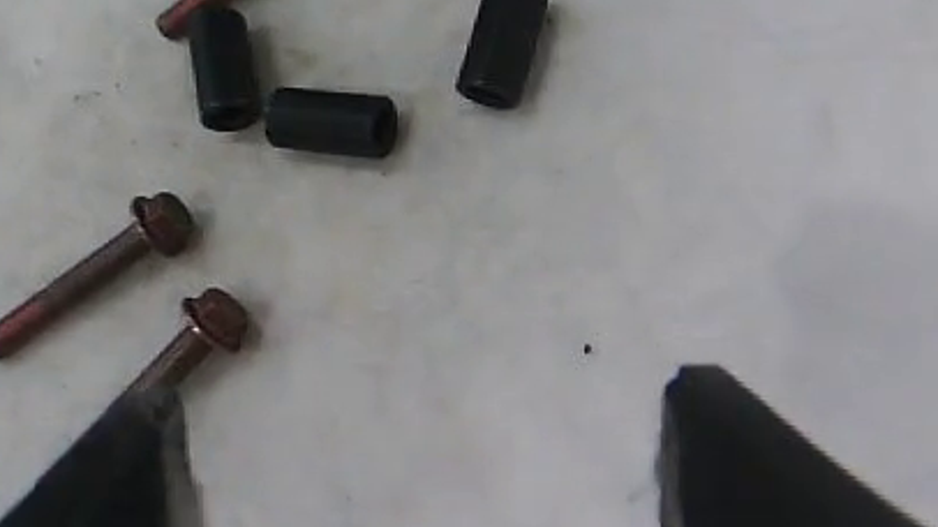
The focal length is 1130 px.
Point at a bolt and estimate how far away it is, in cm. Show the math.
Position in the image: (160, 227)
Opposite edges: (10, 354), (182, 203)
Size in the image = sqrt((182 - 10)^2 + (354 - 203)^2) = 229 px
Actual size: about 7.1 cm
Distance = focal length * actual size / size in the image = 1130 * 7.1 / 229 = 35.0 cm
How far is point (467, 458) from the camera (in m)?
0.282
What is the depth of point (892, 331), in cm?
26.0
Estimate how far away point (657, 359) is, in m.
0.275
